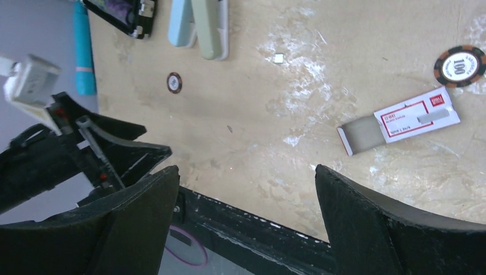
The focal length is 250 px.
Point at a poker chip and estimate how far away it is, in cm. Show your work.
Position in the image: (459, 67)
Edges: (459, 46), (459, 86)
Size in pixels = 86 - 46 = 40 px
Physical size ≈ 3.9 cm
Distance from the camera = focal length * physical size / size in pixels = 250 * 3.9 / 40 = 24.4 cm
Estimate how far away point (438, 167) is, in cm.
26.7
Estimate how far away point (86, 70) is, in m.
0.634
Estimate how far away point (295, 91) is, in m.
0.341
